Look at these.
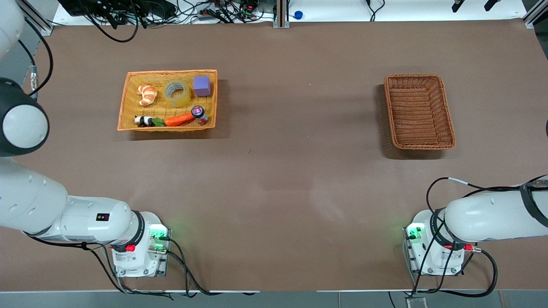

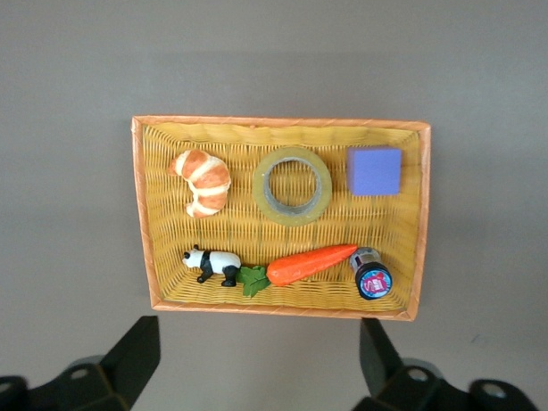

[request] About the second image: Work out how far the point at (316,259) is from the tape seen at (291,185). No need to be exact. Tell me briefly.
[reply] My estimate is 120 mm.
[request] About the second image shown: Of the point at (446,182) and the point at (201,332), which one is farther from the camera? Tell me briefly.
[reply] The point at (201,332) is the farther one.
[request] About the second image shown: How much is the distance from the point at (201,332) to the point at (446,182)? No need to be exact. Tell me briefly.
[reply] Straight line: 471 mm.
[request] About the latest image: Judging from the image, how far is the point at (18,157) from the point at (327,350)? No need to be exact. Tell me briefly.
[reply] About 595 mm, straight-line.
